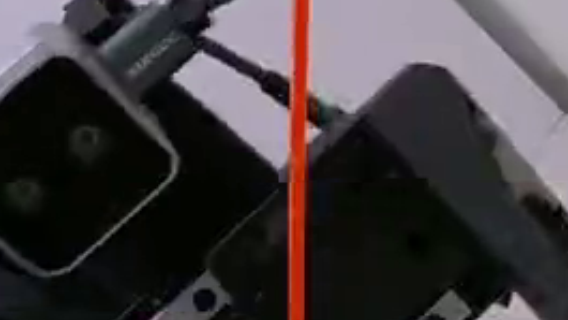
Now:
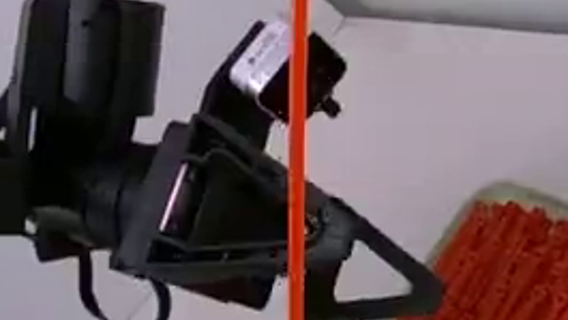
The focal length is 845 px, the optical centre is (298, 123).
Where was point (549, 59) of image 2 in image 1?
out of view
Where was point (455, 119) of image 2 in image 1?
out of view
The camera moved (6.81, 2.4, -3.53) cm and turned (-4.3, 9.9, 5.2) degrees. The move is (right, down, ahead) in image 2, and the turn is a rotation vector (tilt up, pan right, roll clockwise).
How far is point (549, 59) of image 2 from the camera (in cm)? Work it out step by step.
Match in image 1: out of view, so can't triangulate
Estimated depth ≈ 64.7 cm
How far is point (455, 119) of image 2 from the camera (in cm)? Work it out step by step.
Match in image 1: out of view, so can't triangulate
Estimated depth ≈ 69.2 cm
